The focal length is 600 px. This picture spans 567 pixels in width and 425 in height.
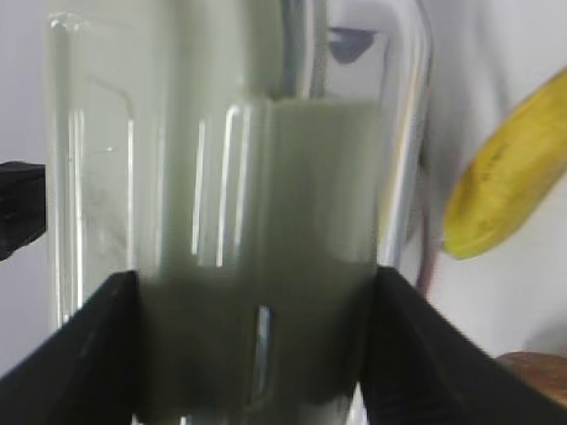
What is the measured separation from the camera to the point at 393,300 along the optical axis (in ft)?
0.339

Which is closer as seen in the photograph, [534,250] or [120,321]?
[120,321]

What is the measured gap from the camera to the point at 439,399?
0.080 m

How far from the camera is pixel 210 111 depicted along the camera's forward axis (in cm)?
9.7

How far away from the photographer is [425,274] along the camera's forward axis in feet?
1.384

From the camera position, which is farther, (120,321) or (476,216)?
(476,216)

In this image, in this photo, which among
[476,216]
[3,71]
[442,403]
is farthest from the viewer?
[3,71]

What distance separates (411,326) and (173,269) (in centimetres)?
4.0

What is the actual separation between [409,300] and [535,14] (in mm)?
286

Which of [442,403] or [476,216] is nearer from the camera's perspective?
[442,403]

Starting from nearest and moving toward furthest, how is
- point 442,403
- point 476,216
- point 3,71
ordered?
point 442,403, point 476,216, point 3,71

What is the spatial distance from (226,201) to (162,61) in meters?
0.027

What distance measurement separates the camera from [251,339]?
3.98 inches

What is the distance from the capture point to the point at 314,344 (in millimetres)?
104

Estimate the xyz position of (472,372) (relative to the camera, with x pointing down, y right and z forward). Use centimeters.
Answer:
(2.1, 2.5, 8.4)

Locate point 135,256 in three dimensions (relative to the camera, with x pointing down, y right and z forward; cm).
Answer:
(0.8, -2.8, 11.5)

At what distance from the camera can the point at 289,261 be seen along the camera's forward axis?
0.099 m

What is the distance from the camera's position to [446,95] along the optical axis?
1.295ft

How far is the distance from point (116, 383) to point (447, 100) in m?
0.338

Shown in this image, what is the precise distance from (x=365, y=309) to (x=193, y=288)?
31mm

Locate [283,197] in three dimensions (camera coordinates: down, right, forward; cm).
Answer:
(-0.2, 0.0, 9.6)

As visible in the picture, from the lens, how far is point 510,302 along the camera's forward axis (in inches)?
14.15

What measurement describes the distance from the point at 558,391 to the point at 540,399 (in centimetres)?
22.2
